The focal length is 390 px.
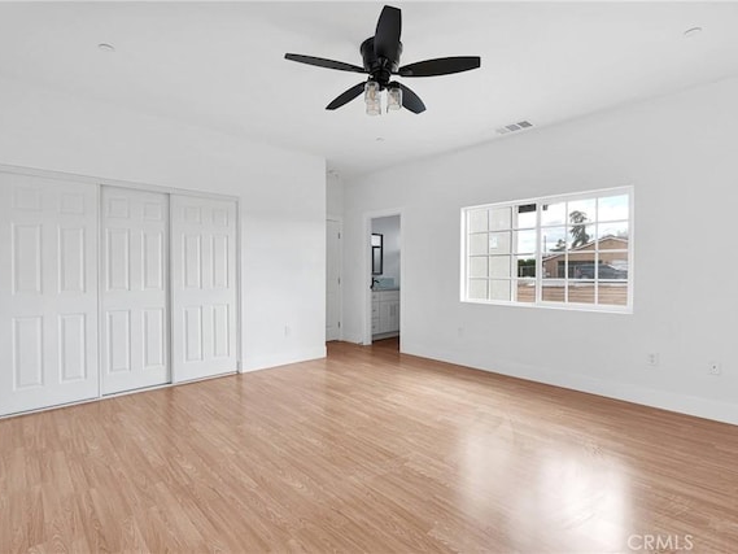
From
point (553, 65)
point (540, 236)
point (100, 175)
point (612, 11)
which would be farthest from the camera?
point (540, 236)

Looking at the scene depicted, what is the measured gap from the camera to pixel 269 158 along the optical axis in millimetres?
4907

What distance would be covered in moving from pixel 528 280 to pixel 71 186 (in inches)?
191

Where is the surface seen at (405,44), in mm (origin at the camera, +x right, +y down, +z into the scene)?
(242, -1577, 2678)

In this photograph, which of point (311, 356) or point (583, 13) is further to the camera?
point (311, 356)

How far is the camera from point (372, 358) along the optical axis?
5.56 metres

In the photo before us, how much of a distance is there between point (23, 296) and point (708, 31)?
5.46 meters

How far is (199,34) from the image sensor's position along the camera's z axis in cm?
254

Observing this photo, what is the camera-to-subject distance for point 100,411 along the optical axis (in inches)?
132

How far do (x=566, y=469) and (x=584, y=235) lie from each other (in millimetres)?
2623

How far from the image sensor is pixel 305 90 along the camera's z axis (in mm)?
3352

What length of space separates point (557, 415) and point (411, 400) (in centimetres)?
125

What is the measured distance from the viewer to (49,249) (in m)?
3.34

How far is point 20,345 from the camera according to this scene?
322cm

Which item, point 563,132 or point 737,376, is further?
point 563,132

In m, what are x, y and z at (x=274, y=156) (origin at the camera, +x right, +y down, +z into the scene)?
(-1.21, -1.54, 4.95)

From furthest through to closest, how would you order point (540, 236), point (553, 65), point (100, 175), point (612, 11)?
point (540, 236), point (100, 175), point (553, 65), point (612, 11)

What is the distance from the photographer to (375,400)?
377 cm

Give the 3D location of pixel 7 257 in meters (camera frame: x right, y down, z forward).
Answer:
(-3.01, -0.16, 3.14)

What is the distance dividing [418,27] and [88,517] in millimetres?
3354

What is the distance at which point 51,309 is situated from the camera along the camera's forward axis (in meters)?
3.35

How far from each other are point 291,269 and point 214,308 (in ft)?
3.74
